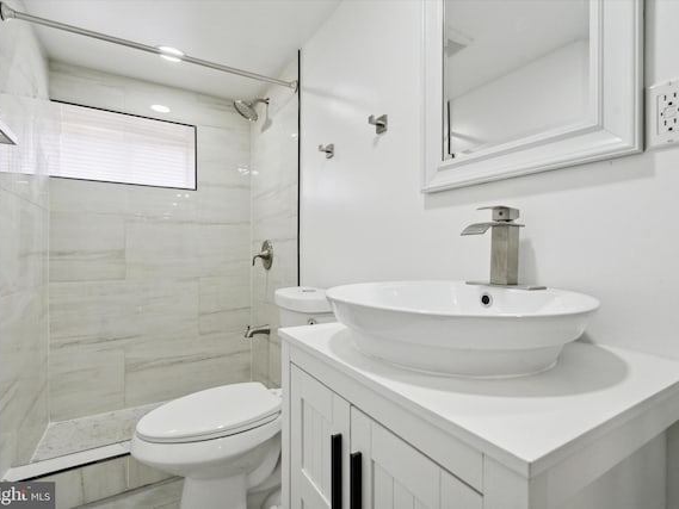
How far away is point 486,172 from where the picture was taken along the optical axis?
93cm

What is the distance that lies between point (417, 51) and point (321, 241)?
926 millimetres

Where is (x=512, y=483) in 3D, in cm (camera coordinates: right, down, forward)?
(18, 24, 35)

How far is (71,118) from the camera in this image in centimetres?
221

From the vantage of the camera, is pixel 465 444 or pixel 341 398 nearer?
pixel 465 444

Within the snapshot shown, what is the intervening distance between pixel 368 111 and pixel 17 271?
1.64m

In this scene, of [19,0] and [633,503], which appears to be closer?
[633,503]

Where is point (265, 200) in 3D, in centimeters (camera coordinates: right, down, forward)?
(-51, -38, 249)

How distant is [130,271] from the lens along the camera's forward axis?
2339 mm

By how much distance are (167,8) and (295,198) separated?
1055mm

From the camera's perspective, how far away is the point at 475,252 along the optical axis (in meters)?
0.98

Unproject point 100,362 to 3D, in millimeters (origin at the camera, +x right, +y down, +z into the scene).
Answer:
(-1475, 674, 2255)

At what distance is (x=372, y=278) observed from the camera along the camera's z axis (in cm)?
138

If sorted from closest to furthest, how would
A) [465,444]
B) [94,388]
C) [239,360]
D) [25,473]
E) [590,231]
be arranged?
[465,444] < [590,231] < [25,473] < [94,388] < [239,360]

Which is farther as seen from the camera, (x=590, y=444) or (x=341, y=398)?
(x=341, y=398)

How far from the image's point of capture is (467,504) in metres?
0.41

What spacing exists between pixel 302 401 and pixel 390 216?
75 centimetres

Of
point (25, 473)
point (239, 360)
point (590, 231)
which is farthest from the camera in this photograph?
point (239, 360)

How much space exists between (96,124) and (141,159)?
0.30 meters

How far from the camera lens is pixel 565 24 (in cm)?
79

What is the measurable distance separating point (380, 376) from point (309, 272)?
1.35 meters

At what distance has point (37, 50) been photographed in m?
1.92

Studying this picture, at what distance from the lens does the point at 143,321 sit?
238 cm
